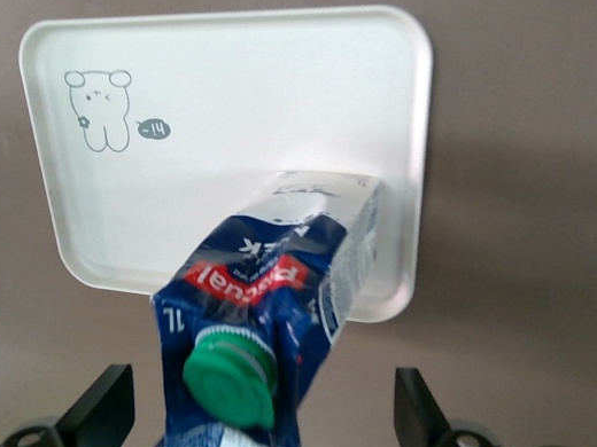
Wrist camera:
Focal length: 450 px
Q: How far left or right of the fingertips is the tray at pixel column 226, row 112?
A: 4 cm to the left.
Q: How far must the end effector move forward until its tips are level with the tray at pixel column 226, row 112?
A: 18 cm.
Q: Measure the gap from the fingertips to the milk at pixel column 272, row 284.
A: 4 cm.
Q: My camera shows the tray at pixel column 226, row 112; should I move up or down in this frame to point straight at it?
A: Up.
